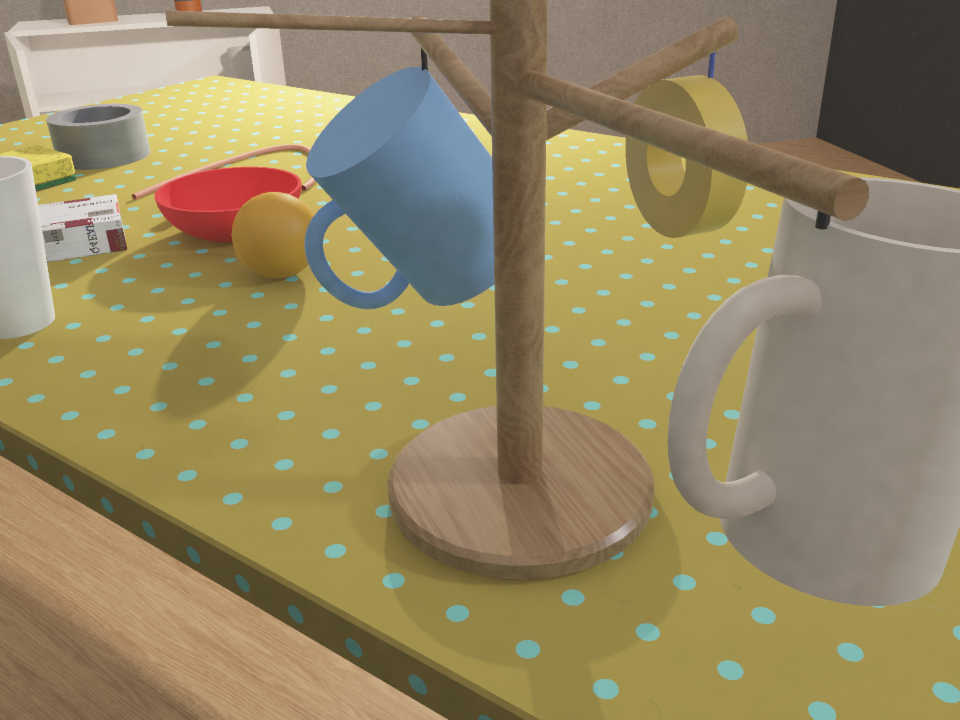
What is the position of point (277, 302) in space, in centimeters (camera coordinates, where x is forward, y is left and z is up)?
(68.1, 15.1, 4.3)

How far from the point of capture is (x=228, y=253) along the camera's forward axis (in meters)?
0.77

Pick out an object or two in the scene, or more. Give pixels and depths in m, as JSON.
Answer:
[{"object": "ball", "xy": [272, 234], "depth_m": 0.677}]

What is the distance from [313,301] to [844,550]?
0.50m

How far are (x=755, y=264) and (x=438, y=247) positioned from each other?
13.44 inches

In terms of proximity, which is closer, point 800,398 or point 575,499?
point 800,398

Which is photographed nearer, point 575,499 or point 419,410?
point 575,499

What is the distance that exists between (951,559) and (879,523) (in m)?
0.21

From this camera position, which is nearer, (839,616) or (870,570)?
(870,570)

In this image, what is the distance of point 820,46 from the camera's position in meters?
4.03

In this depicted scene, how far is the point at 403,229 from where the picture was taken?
1.551 feet

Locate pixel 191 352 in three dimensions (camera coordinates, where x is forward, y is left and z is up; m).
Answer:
(0.614, 0.194, 0.005)

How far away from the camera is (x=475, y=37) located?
3.60 m

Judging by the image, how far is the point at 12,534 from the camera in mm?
1834

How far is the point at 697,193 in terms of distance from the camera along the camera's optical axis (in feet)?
1.30

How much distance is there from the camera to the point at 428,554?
0.42 m

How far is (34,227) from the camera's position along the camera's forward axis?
2.046ft

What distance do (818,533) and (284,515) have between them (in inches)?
11.21
